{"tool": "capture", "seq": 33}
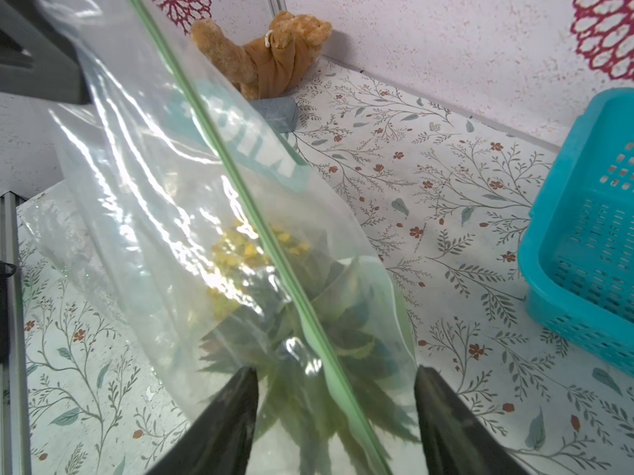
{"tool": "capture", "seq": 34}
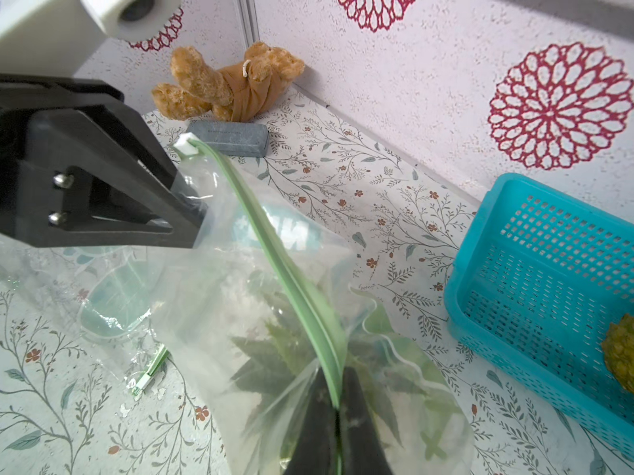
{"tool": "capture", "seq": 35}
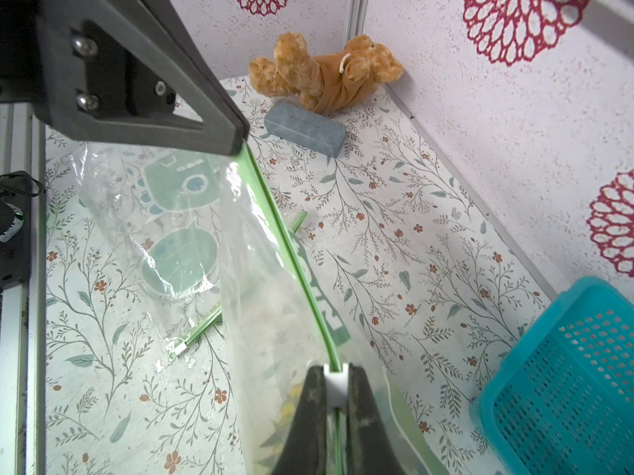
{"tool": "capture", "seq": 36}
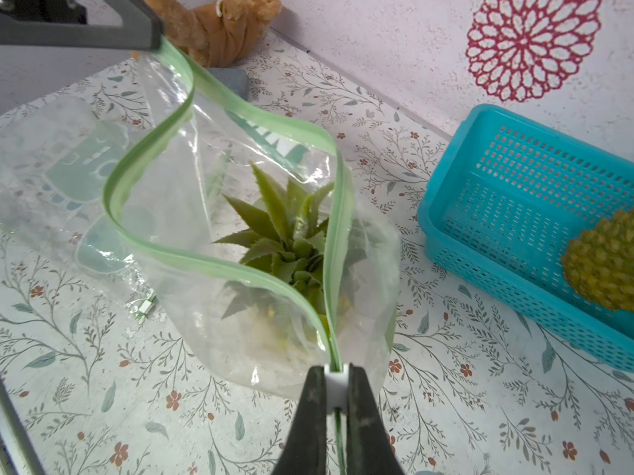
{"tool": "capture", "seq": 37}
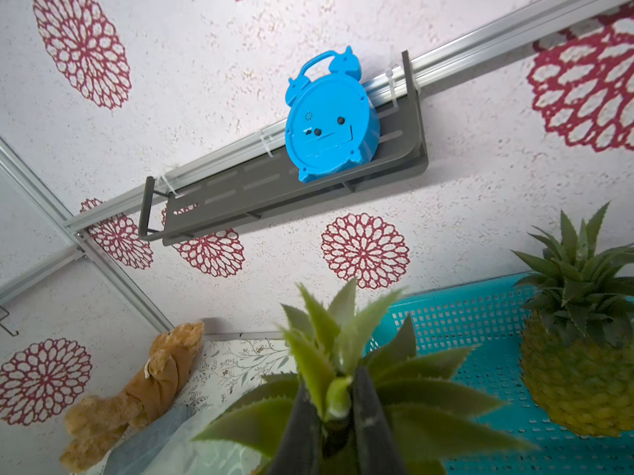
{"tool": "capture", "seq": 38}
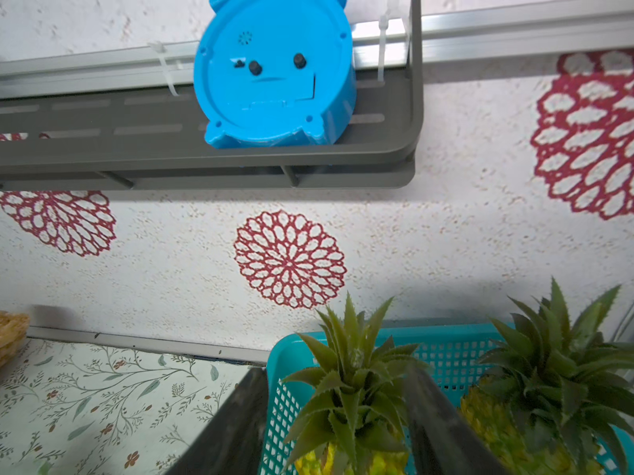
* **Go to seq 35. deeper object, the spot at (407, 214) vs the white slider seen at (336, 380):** The spot at (407, 214)
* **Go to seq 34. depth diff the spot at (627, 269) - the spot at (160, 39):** -306 mm
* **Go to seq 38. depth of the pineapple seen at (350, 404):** 175 mm
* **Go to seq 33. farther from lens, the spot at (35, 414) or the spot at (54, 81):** The spot at (35, 414)
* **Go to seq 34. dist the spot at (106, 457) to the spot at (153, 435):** 46 mm
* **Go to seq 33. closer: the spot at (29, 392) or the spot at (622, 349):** The spot at (622, 349)
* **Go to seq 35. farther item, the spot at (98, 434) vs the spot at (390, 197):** The spot at (390, 197)
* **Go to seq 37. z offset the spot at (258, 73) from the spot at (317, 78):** 57 mm
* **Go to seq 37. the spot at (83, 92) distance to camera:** 511 mm
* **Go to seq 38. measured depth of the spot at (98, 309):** 568 mm
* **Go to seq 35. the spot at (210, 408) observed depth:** 350 mm
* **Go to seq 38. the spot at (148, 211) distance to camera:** 409 mm
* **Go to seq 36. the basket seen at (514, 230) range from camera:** 414 mm
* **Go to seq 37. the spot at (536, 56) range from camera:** 269 mm
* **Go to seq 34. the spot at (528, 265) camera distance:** 417 mm
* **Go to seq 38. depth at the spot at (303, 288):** 425 mm
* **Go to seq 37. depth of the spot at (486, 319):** 411 mm
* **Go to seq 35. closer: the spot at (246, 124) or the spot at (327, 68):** The spot at (246, 124)
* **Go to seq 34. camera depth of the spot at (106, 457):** 310 mm
